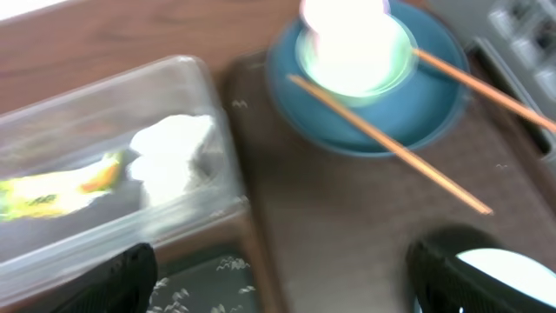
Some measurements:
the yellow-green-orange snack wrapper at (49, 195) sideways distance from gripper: left: 25.0 cm
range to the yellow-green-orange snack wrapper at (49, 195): 30.3 cm
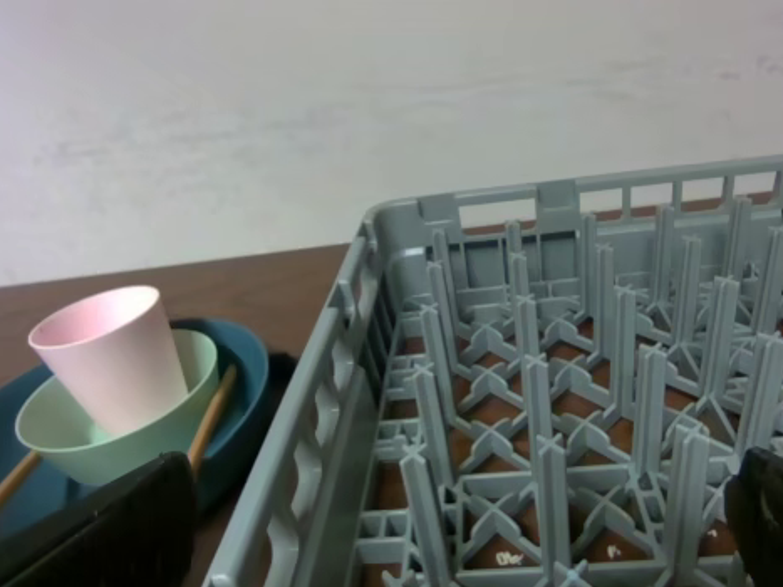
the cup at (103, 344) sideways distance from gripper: left: 20.5 cm
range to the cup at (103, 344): 31.2 cm
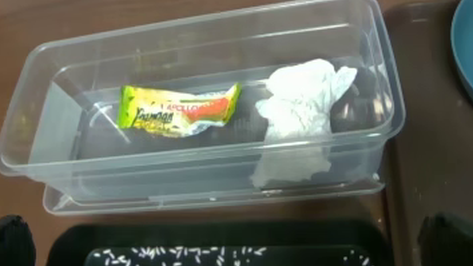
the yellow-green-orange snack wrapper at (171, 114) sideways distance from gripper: left: 5.0 cm
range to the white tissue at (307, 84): 39.5 cm
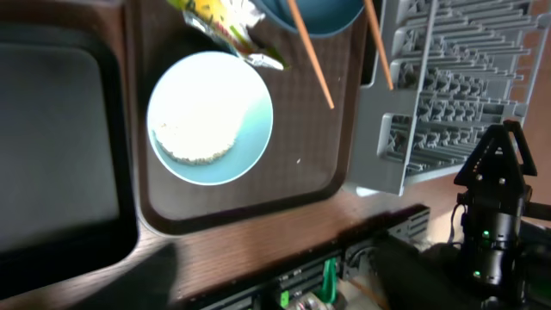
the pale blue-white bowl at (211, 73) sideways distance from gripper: left: 6.5 cm
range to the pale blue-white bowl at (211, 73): 27.8 cm
